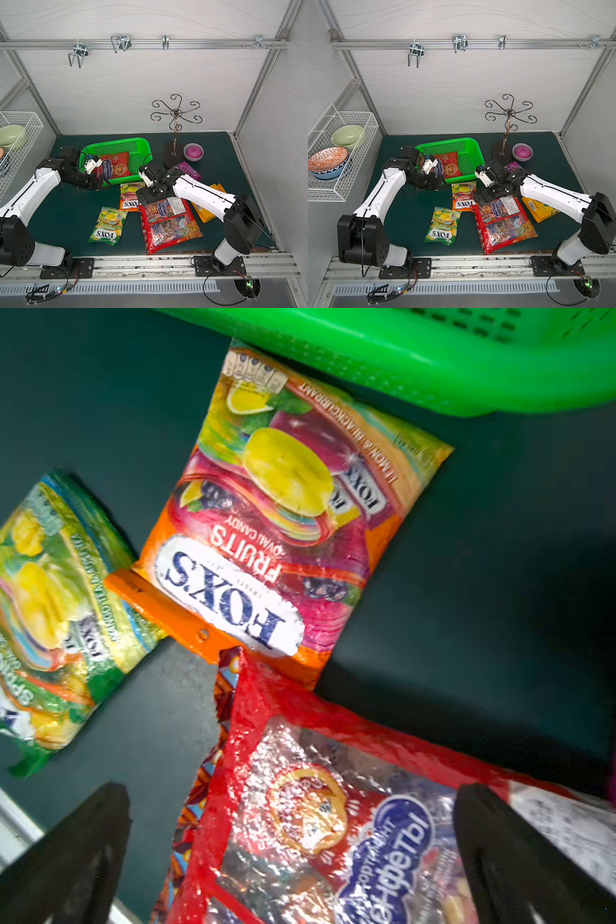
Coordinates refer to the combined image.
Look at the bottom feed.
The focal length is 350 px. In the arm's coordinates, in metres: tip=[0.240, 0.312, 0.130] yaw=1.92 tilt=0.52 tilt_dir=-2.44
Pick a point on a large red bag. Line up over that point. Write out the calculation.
Large red bag: at (343, 814)
Spot straight below the gripper: (308, 728)
Error right in the image ~ 0.017 m
Error up in the image ~ -0.036 m
Image right, in the arm's axes = (cos(yaw), sin(yaw)) = (cos(1.92), sin(1.92)) = (-0.342, 0.940)
Image up, in the arm's axes = (-sin(yaw), cos(yaw)) = (-0.940, -0.342)
Move = error right * image right + error up * image up = 0.017 * (-0.342, 0.940) + (-0.036) * (-0.940, -0.342) = (0.028, 0.028) m
New position = tip + move = (0.240, 0.312) + (0.028, 0.028) = (0.268, 0.340) m
Length of the move = sqrt(0.028**2 + 0.028**2) = 0.040 m
Lined up before the move (within 0.02 m)? 0.040 >= 0.02, so no
